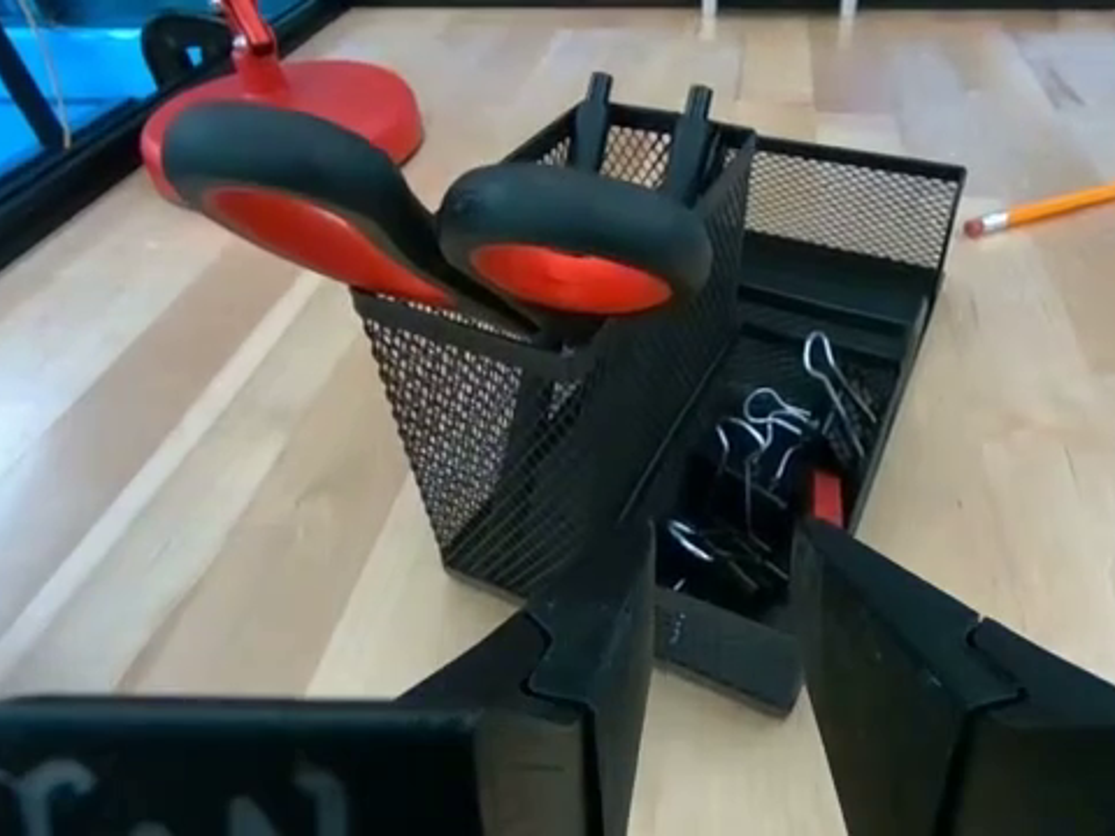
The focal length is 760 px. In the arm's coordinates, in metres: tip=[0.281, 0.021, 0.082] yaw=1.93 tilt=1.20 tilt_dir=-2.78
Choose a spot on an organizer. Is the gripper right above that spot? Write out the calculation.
Organizer: at (540, 426)
Spot straight below the gripper: (685, 808)
Offset right in the image ≈ -0.030 m
Offset up in the image ≈ 0.045 m
Image right, in the arm's axes = (cos(yaw), sin(yaw)) = (cos(1.93), sin(1.93)) = (-0.352, 0.936)
Image up, in the arm's axes = (-sin(yaw), cos(yaw)) = (-0.936, -0.352)
Move = offset right * image right + offset up * image up = -0.030 * (-0.352, 0.936) + 0.045 * (-0.936, -0.352) = (-0.032, -0.044) m
Goal = tip + move = (0.281, 0.021) + (-0.032, -0.044) = (0.249, -0.023) m
Length of the move = sqrt((-0.032)^2 + (-0.044)^2) = 0.054 m
Lined up (within 0.02 m)? 0.054 >= 0.02, so no
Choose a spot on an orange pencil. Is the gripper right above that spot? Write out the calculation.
Orange pencil: at (1030, 212)
Spot straight below the gripper: (685, 808)
Offset right in the image ≈ 0.169 m
Offset up in the image ≈ 0.255 m
Image right, in the arm's axes = (cos(yaw), sin(yaw)) = (cos(1.93), sin(1.93)) = (-0.352, 0.936)
Image up, in the arm's axes = (-sin(yaw), cos(yaw)) = (-0.936, -0.352)
Move = offset right * image right + offset up * image up = 0.169 * (-0.352, 0.936) + 0.255 * (-0.936, -0.352) = (-0.298, 0.068) m
Goal = tip + move = (0.281, 0.021) + (-0.298, 0.068) = (-0.017, 0.089) m
Length of the move = sqrt((-0.298)^2 + 0.068^2) = 0.306 m
Lined up (within 0.02 m)? 0.306 >= 0.02, so no
